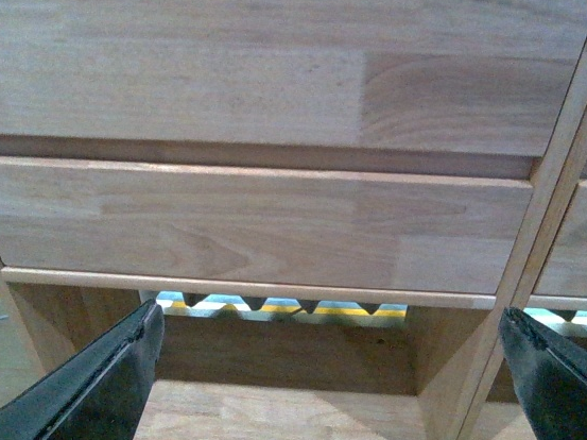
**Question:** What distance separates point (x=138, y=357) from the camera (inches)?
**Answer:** 3.4 inches

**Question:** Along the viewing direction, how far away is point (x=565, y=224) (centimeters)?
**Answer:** 41.2 centimeters

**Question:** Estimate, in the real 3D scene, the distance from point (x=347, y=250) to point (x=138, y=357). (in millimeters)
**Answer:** 363 millimeters

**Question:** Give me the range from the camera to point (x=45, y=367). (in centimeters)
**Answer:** 57.5 centimeters

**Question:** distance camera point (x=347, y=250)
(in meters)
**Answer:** 0.438 meters

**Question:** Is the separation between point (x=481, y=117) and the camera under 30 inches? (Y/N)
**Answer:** Y

